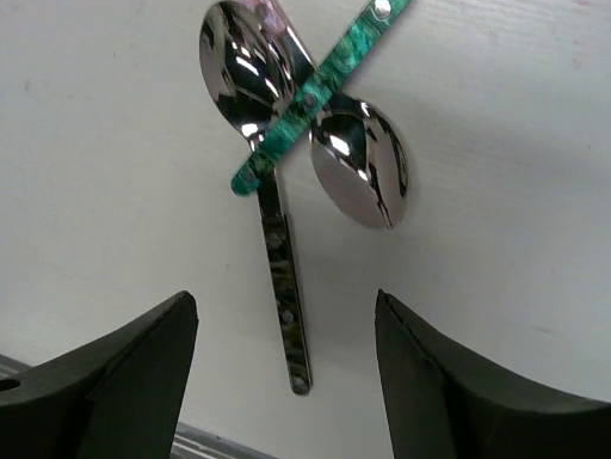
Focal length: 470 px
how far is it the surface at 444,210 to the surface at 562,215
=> around 5.3cm
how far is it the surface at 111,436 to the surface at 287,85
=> around 16.0cm
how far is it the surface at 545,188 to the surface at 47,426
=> around 21.3cm
